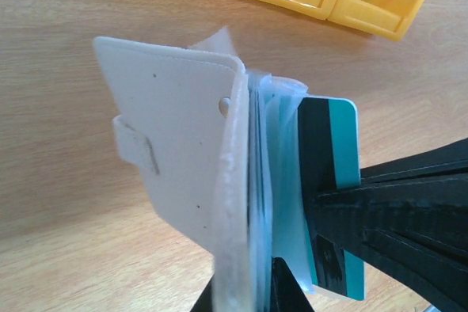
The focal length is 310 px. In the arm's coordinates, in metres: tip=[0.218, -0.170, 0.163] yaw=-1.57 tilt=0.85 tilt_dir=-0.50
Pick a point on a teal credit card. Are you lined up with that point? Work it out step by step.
Teal credit card: at (346, 136)
Spot straight below the gripper: (151, 259)
Offset right in the image ~ 0.012 m
Offset up in the image ~ 0.038 m
Image right, in the arm's axes = (cos(yaw), sin(yaw)) = (cos(-1.57), sin(-1.57)) = (0.001, -1.000)
Image up, in the arm's axes = (-sin(yaw), cos(yaw)) = (1.000, 0.001)
Move = offset right * image right + offset up * image up = 0.012 * (0.001, -1.000) + 0.038 * (1.000, 0.001) = (0.038, -0.012) m
Target = tip + move = (0.218, -0.170) + (0.038, -0.012) = (0.256, -0.182) m
Length of the move = sqrt(0.038**2 + (-0.012)**2) = 0.040 m
Lined up (within 0.02 m)? 0.040 >= 0.02, so no
